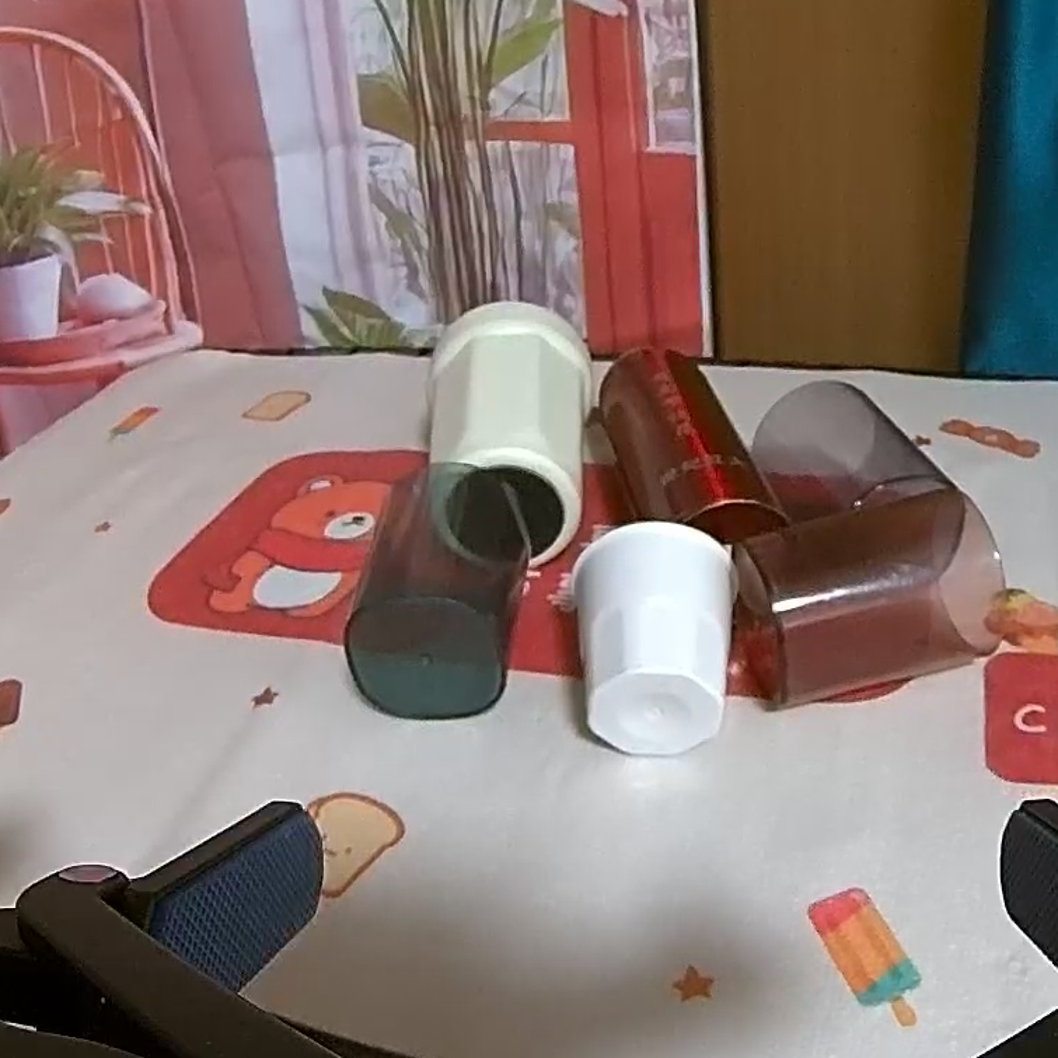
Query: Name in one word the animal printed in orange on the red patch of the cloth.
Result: Bear
Query: Pick the nearer of the dark blue-grey tumbler located at 439,614 and the red metallic cup located at 684,453.
Result: The dark blue-grey tumbler
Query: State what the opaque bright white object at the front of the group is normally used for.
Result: It is normally used for holding drinks.
Query: Find the true width of the small white cup located at 649,635. No need to be exact.
Result: 54 mm
Query: If you stretched a string from the small white cup located at 649,635 straight to the dark blue-grey tumbler located at 439,614, how long would it be? No need to be exact.
Result: 79 mm
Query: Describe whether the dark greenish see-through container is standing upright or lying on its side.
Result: It is lying tipped over on its side.
